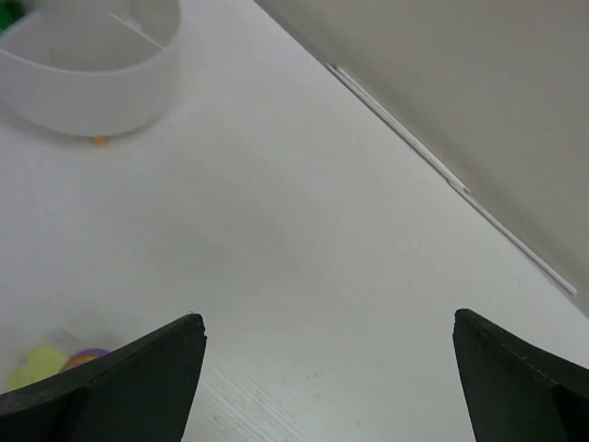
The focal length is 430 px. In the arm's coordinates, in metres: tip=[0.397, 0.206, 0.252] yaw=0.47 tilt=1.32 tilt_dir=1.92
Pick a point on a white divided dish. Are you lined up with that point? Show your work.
White divided dish: at (65, 79)
Going straight down, the gripper lands at: (218, 397)
Gap right in the image ~ -0.135 m
Gap up in the image ~ 0.187 m
Image right, in the arm's axes = (cos(yaw), sin(yaw)) = (cos(0.47), sin(0.47)) = (0.892, 0.453)
Image up, in the arm's axes = (-sin(yaw), cos(yaw)) = (-0.453, 0.892)
Move = gap right * image right + gap up * image up = -0.135 * (0.892, 0.453) + 0.187 * (-0.453, 0.892) = (-0.205, 0.106) m
New position = tip + move = (0.397, 0.206) + (-0.205, 0.106) = (0.192, 0.312) m
Length of the move = sqrt((-0.205)**2 + 0.106**2) = 0.231 m
Lined up (within 0.02 m)? 0.231 >= 0.02, so no
